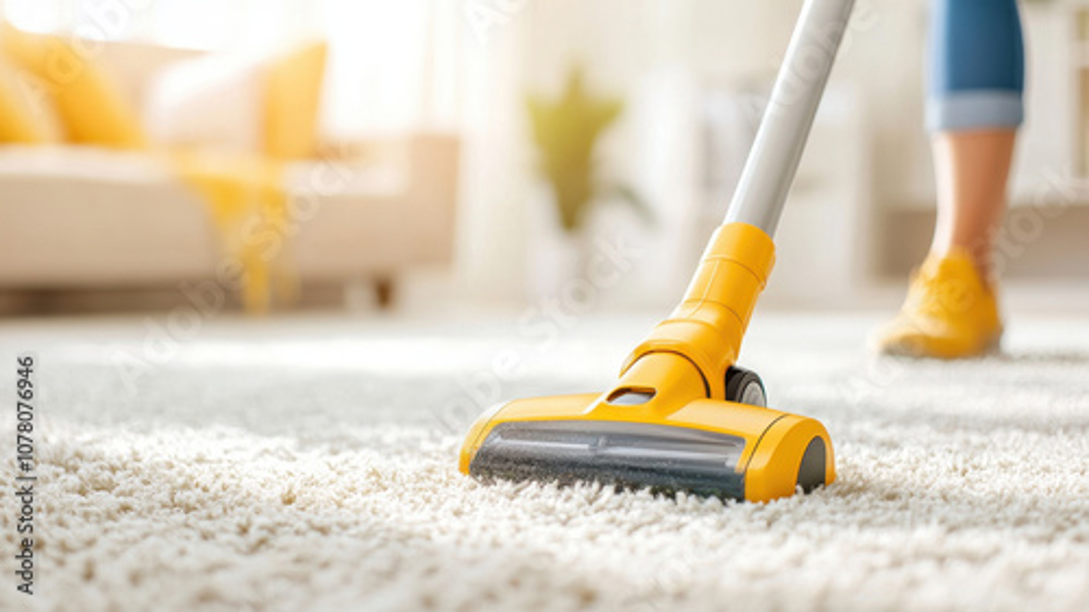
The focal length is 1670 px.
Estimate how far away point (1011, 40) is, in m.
2.24
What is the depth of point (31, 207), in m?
3.29
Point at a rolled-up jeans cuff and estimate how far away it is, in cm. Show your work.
Pixel: (976, 109)
Opposite edges: (926, 114), (1022, 107)
Size in pixels = √((1022 − 926)² + (114 − 107)²) = 96 px
Physical size ≈ 12.8 cm
Depth = focal length × physical size / size in pixels = 1670 × 12.8 / 96 = 222.7 cm
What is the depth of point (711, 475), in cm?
130.9
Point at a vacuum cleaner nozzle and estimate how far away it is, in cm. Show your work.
Pixel: (669, 408)
Opposite edges: (469, 473), (756, 377)
Size in pixels = √((756 − 469)² + (473 − 377)²) = 303 px
Physical size ≈ 24.5 cm
Depth = focal length × physical size / size in pixels = 1670 × 24.5 / 303 = 135.0 cm
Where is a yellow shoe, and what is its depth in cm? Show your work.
Pixel: (944, 312)
Opposite edges: (878, 351), (989, 284)
Size in pixels = √((989 − 878)² + (351 − 284)²) = 130 px
Physical size ≈ 16.9 cm
Depth = focal length × physical size / size in pixels = 1670 × 16.9 / 130 = 217.1 cm
